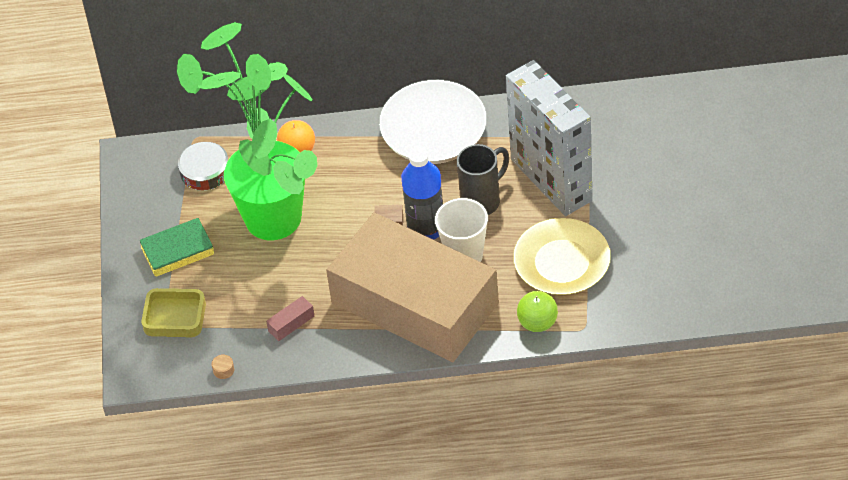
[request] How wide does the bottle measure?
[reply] About 0.2ft
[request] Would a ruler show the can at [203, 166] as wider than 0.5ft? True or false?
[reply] False
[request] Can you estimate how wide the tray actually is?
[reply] About 0.3ft
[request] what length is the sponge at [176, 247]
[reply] About 0.3ft
